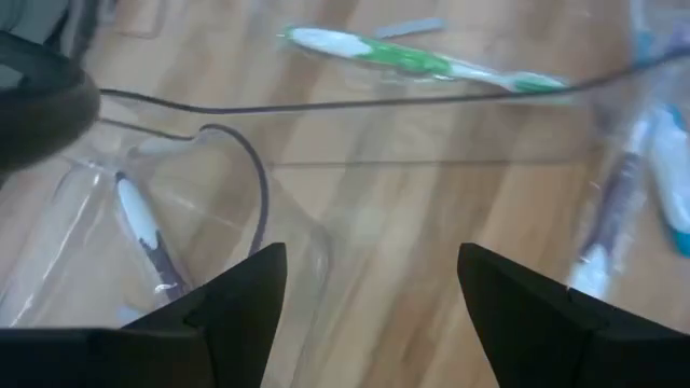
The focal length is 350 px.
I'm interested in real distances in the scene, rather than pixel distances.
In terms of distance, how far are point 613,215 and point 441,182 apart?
0.086 meters

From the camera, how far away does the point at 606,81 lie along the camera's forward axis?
191 millimetres

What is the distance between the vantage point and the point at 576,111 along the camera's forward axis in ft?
0.628

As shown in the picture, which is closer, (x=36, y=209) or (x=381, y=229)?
(x=381, y=229)

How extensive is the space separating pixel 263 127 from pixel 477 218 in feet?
0.484

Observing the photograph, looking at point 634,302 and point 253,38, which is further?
point 253,38

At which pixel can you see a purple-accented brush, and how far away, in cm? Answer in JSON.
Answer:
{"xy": [146, 233], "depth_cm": 23.5}

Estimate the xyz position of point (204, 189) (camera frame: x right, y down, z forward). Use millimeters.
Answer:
(-96, -5, 234)

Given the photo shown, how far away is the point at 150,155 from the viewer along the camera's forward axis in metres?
0.252

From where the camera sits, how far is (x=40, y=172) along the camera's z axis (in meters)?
0.271

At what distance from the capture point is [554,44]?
0.671 ft

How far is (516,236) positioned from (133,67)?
308 mm

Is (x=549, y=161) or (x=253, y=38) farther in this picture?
(x=253, y=38)

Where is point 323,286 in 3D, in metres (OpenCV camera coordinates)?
(-0.013, 0.051, 0.199)

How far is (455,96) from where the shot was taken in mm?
211

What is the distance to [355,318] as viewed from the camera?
0.190 meters

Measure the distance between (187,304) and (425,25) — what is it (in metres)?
0.226

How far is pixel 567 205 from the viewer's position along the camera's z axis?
0.180 metres
